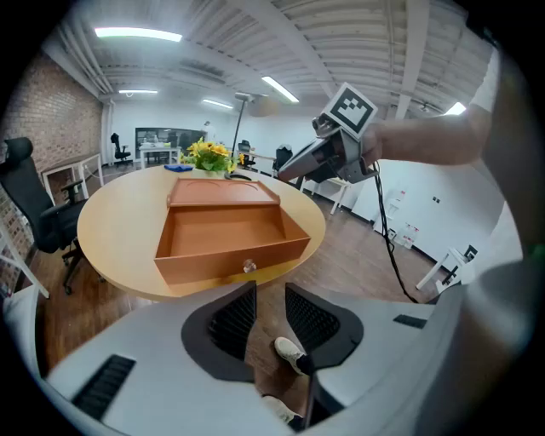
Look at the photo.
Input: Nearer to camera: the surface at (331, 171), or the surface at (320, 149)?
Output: The surface at (320, 149).
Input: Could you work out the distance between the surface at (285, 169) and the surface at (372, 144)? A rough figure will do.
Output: Approximately 140mm.
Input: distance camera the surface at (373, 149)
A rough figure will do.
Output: Approximately 154mm.
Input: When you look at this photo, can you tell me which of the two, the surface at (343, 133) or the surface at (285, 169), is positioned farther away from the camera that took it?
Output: The surface at (285, 169).
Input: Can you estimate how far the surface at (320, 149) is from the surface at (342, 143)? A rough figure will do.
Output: Approximately 33mm.
